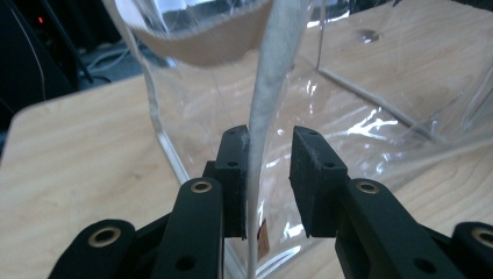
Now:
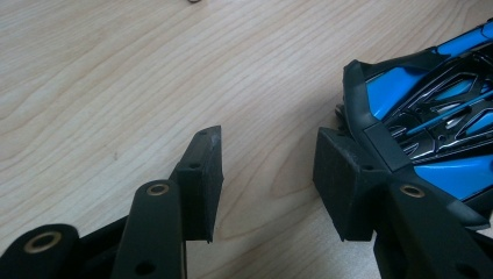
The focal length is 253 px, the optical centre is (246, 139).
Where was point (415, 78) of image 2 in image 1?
out of view
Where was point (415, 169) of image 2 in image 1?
out of view
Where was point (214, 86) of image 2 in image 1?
out of view
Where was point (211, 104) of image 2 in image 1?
out of view
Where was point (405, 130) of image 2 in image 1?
out of view
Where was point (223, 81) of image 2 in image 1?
out of view
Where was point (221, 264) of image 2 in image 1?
out of view
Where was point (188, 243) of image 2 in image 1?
on the gripper
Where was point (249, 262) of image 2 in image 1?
out of view
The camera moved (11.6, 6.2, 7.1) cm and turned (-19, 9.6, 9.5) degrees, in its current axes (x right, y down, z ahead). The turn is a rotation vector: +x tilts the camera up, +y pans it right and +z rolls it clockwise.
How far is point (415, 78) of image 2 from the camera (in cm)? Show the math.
In image 1: out of view, so can't triangulate
Depth by eye: about 8.4 cm
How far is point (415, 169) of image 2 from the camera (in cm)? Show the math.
In image 1: out of view, so can't triangulate
Depth by eye: about 7.9 cm
